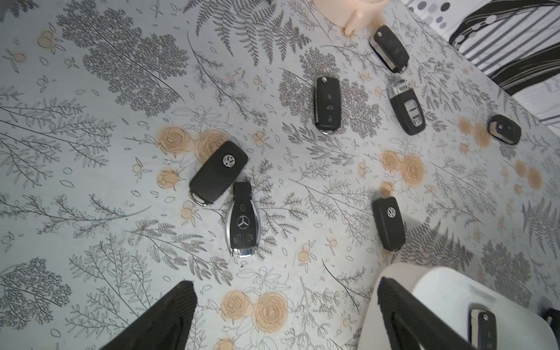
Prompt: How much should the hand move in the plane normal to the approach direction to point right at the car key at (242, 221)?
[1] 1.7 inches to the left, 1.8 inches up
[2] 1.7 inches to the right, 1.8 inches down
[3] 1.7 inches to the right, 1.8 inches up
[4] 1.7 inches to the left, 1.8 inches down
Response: 4

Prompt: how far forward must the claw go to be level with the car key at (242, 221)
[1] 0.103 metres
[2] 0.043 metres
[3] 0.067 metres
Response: 1

